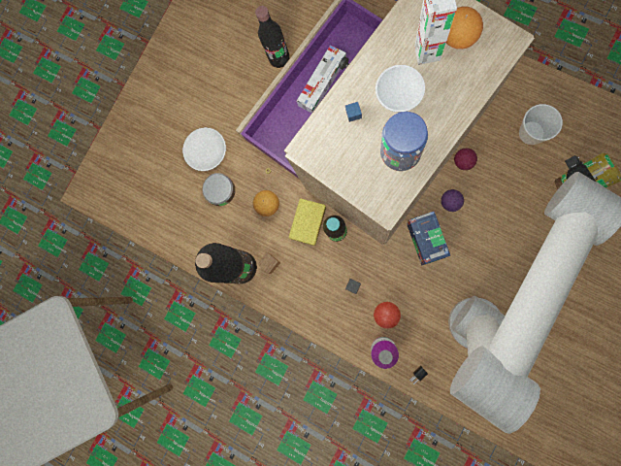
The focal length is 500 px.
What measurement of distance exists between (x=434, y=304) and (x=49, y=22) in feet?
6.693

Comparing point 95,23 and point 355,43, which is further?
point 95,23

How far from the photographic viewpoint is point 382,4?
4.483 feet

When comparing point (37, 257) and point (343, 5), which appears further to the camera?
point (37, 257)

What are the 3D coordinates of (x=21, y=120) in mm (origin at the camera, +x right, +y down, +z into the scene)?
(-1239, -481, 2136)

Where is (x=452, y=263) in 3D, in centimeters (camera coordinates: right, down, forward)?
(36.2, 7.8, 126.7)

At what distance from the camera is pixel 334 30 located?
53.72 inches

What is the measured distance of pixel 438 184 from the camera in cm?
129.4

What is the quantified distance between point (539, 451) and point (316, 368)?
0.861m

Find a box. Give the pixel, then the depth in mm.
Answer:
[321,80], 1313 mm

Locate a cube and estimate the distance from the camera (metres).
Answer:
(269, 263), 1.281 metres

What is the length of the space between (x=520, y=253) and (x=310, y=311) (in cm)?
55.2

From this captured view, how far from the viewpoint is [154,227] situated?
1368 millimetres

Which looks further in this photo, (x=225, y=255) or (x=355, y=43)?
(x=355, y=43)

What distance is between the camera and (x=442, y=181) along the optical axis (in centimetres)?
129.3

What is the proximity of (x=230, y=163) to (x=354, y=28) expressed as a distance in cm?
50.0

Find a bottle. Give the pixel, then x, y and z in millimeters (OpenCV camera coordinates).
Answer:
(335,228), at (58, -10, 1168)

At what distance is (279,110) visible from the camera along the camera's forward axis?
135.6 cm

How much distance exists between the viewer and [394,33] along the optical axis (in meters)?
1.011

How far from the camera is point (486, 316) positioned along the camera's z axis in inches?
43.56
